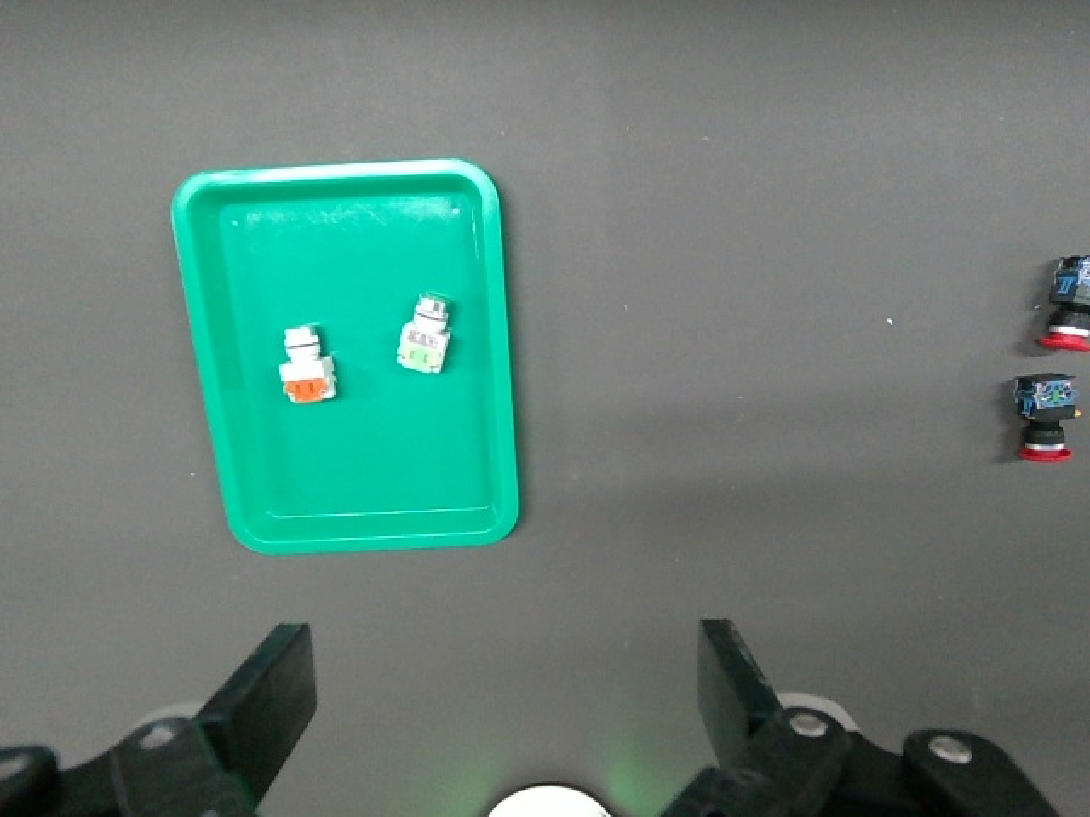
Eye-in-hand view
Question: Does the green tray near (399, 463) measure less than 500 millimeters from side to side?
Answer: Yes.

